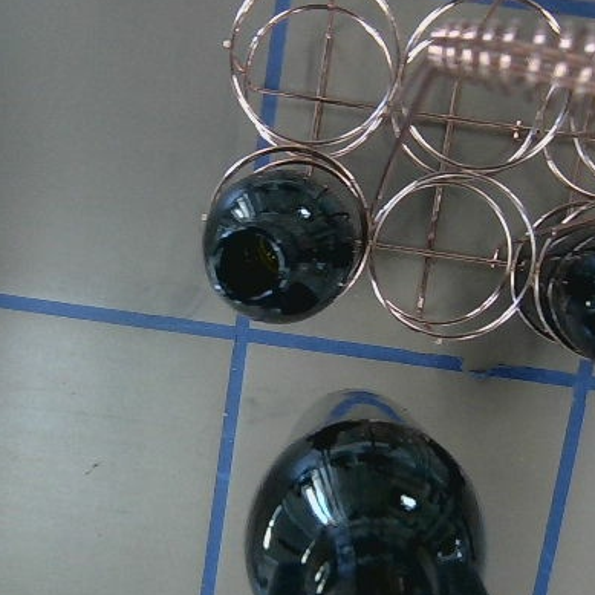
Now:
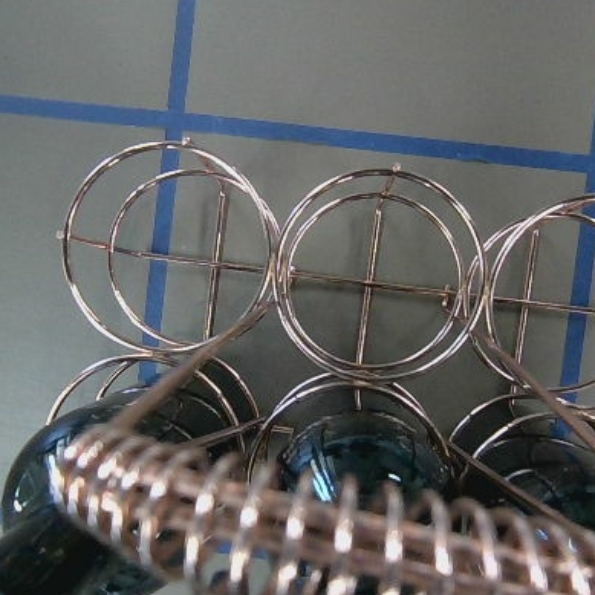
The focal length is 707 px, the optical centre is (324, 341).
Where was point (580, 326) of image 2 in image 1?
out of view
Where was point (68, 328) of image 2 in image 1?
[189, 155]
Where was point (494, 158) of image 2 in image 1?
[564, 9]
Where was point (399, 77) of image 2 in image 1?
out of view
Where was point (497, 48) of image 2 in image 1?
out of view
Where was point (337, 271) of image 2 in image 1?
[423, 108]
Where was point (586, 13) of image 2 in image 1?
out of view
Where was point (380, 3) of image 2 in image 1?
out of view
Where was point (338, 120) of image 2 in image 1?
out of view
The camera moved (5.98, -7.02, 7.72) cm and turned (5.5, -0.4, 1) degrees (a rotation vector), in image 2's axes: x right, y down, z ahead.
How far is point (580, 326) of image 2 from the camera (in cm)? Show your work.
Same point in image 1: out of view, so can't triangulate
Depth ~ 39.2 cm
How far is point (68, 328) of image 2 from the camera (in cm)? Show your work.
Same point in image 1: (189, 155)
Lens distortion: small
Corrected for the turn = (189, 155) rotated by (-5.5, 0.4, -1) degrees = (194, 228)
Disparity in x = 194 - 68 = 126 px
Pixels from centre = 194 - 324 = -130 px
Depth = (focal length * move right - pixels from centre * move ahead) / disparity = (707 * 5.98 - (-130) * 7.72) / 126 = (4227.86 - (-1003.6)) / 126 = 5231.46 / 126 = 41.5 cm
